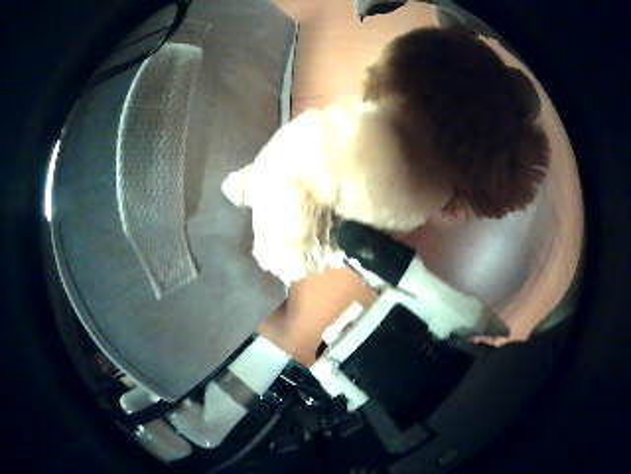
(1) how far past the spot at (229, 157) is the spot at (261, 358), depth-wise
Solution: The camera's distance to the spot at (261, 358) is greater than its distance to the spot at (229, 157) by 6.6 inches.
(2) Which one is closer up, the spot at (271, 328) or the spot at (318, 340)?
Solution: Measured from the camera, the closer of the spot at (271, 328) and the spot at (318, 340) is the spot at (318, 340).
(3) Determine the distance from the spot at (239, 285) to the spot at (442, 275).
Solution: Going straight from the spot at (239, 285) to the spot at (442, 275) covers 6.0 inches.
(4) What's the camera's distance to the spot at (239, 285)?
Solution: The spot at (239, 285) is at a depth of 3.9 inches.
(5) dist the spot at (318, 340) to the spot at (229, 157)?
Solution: The real-world distance between the spot at (318, 340) and the spot at (229, 157) is approximately 8.6 inches.
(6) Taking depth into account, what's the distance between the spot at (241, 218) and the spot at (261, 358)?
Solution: distance from the spot at (241, 218) to the spot at (261, 358) is roughly 12.4 inches
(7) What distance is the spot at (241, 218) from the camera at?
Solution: The distance from the camera to the spot at (241, 218) is 3.6 inches.
